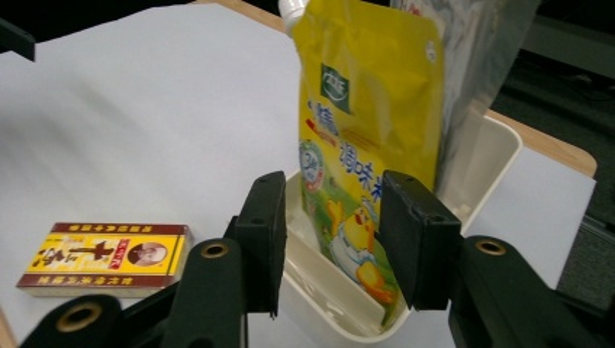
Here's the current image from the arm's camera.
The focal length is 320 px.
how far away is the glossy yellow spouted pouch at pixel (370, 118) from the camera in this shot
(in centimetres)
About 15 cm.
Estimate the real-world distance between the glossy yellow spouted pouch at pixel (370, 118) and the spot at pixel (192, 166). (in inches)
Best guess: 10 in.
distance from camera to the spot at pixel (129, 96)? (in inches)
Approximately 17 in.
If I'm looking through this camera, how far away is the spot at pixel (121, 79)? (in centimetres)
About 46 cm from the camera.
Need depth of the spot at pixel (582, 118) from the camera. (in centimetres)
Its depth is about 145 cm.
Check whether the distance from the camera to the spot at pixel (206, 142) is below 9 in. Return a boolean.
false
